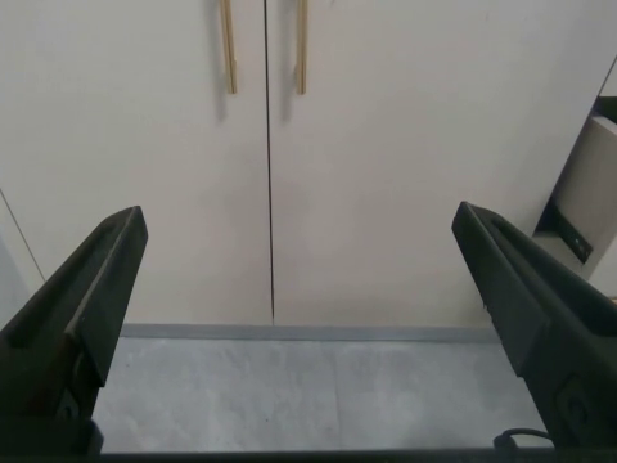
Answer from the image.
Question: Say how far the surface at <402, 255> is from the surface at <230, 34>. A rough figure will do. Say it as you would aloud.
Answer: Forty-two centimetres

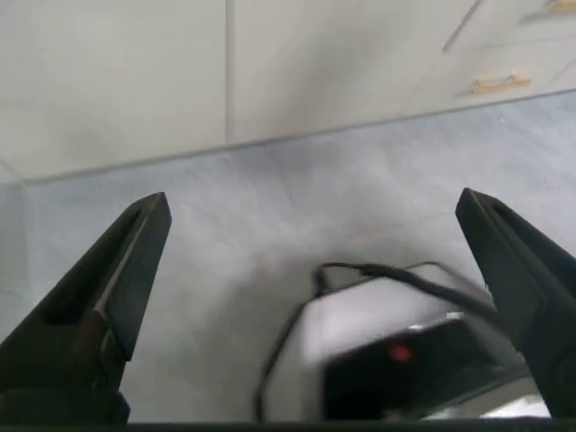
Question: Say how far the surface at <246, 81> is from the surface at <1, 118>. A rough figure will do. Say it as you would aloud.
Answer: Thirty-seven centimetres

